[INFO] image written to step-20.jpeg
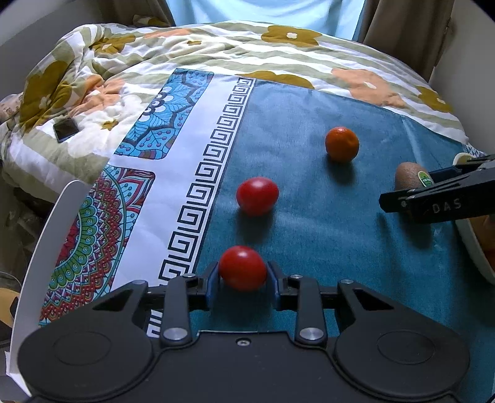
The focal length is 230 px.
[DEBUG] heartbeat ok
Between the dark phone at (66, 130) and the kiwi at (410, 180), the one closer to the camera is the kiwi.
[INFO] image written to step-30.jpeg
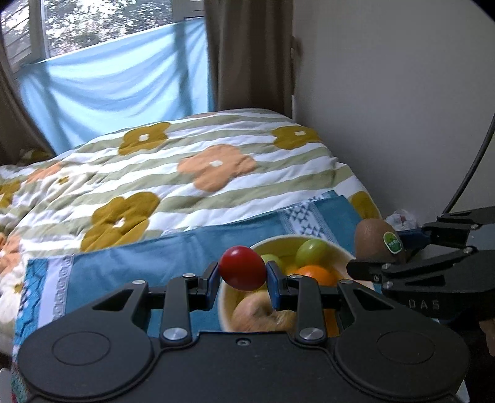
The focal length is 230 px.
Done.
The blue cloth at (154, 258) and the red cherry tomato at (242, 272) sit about 9.9in from each other.
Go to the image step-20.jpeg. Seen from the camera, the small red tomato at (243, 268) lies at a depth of 5.3in.
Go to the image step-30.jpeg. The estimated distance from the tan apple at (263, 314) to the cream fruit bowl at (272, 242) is 4.9in.
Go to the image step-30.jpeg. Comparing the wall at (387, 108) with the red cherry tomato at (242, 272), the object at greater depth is the wall.
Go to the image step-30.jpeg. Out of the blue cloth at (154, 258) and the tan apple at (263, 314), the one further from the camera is the blue cloth.
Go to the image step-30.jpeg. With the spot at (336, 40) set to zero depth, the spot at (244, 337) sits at -28.4in.
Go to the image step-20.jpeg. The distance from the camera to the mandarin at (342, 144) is 8.0in.
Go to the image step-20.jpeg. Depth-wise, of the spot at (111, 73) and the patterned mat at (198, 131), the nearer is the patterned mat at (198, 131).
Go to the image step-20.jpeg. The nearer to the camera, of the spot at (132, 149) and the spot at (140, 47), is the spot at (132, 149).
